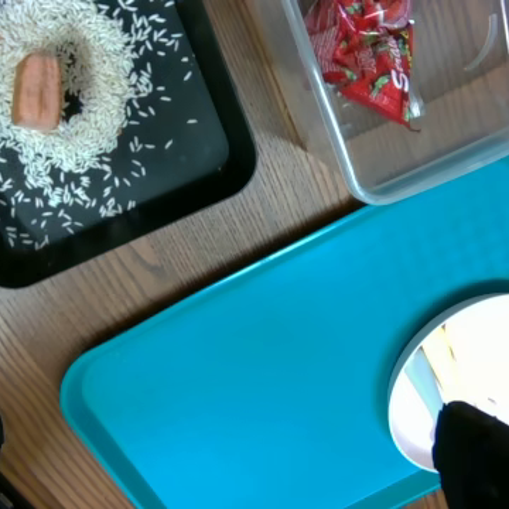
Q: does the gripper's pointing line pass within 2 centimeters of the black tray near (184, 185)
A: No.
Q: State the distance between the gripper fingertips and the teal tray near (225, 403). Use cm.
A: 30.3 centimeters.
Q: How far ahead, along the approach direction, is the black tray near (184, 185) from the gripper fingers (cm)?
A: 23.3 centimeters.
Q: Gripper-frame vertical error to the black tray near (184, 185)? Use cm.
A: Down by 2.3 centimeters.
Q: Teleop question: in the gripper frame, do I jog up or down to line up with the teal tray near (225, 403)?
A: Down.
